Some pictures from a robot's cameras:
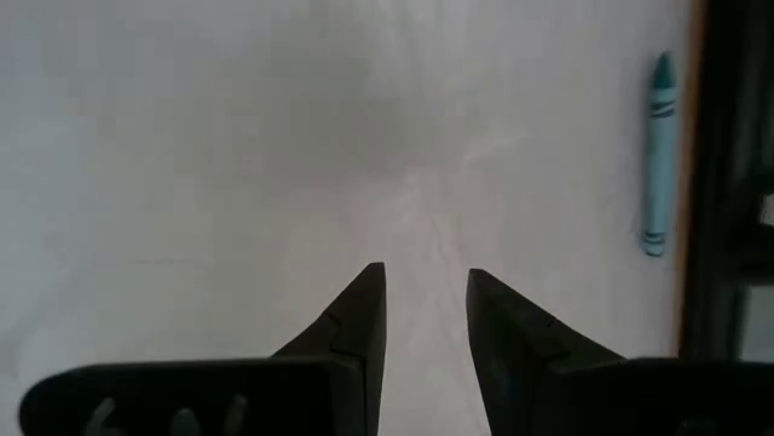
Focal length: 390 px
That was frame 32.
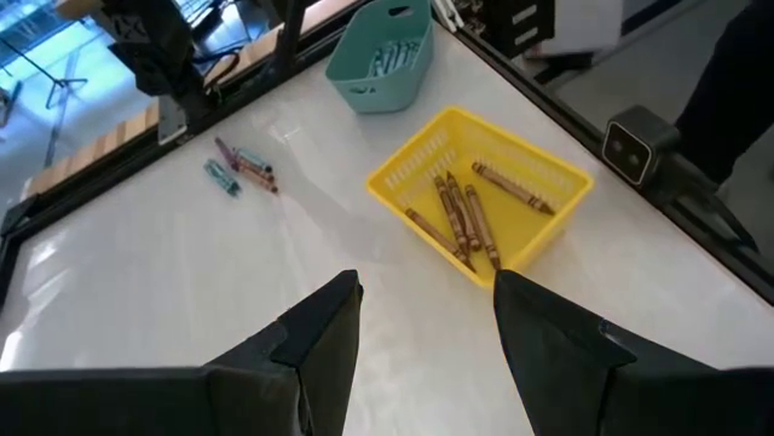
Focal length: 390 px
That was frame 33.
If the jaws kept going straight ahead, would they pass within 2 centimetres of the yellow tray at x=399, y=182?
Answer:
No
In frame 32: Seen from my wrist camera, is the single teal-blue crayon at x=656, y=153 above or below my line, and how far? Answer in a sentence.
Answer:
I'd say 2.3 centimetres up.
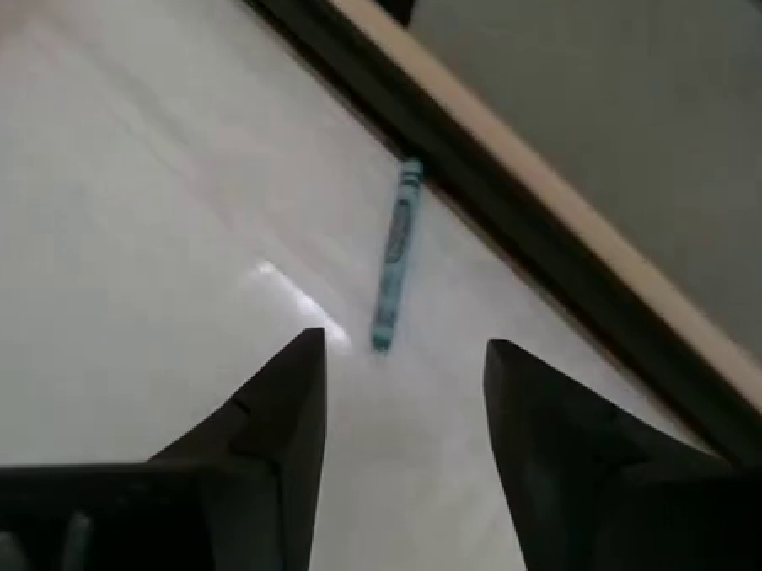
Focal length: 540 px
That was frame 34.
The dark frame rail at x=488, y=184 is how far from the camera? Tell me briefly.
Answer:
Roughly 25.0 centimetres.
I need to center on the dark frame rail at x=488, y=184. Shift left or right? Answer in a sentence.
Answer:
That's right.
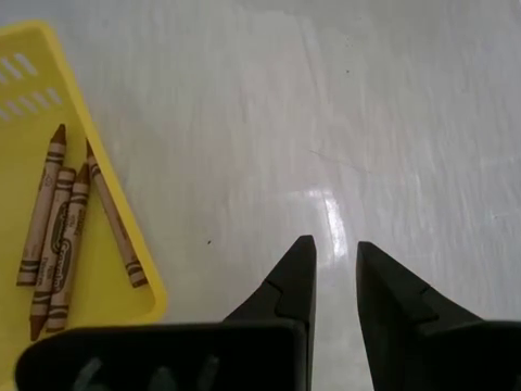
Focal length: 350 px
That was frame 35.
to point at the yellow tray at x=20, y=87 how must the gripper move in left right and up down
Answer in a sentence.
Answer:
It needs 16.5 centimetres left and 4.5 centimetres up.
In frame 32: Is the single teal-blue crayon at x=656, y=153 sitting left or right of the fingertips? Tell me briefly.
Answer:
Going by the photo, right.
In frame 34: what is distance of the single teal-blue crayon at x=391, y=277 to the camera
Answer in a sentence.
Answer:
It's 25.2 centimetres away.
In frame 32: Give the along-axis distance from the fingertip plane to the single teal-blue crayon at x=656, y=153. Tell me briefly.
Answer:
Around 7.6 centimetres forward.
